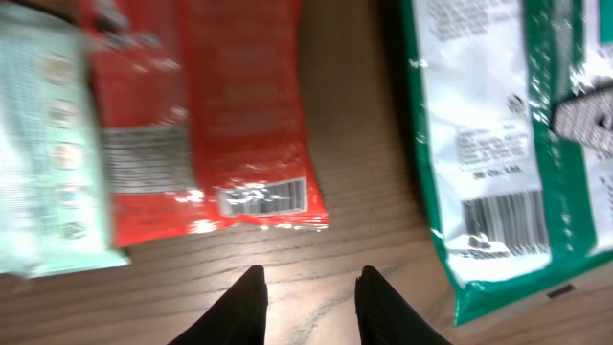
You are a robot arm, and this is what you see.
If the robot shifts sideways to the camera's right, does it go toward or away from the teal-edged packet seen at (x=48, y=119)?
away from
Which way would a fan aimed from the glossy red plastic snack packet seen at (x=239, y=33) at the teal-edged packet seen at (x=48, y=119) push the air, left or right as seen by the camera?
left
